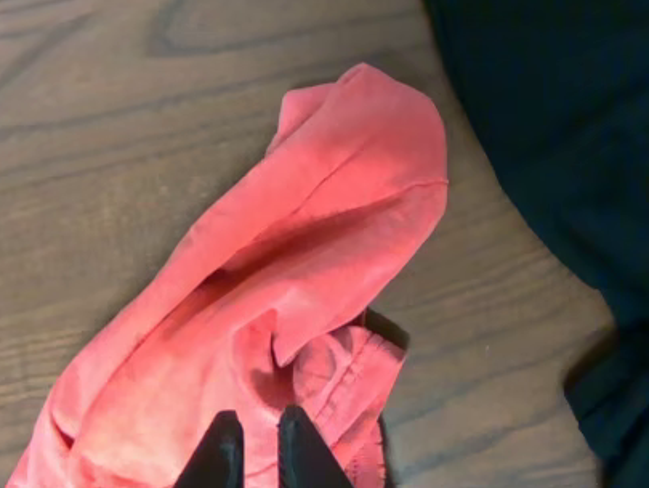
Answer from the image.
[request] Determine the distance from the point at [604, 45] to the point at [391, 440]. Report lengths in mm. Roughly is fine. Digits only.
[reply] 207
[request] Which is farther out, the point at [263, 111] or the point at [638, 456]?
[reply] point at [263, 111]
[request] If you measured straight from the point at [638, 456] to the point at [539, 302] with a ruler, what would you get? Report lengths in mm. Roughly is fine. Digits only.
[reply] 73
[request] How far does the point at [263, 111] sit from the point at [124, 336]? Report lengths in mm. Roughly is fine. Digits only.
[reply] 138
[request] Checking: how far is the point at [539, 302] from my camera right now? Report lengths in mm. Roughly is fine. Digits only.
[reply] 253
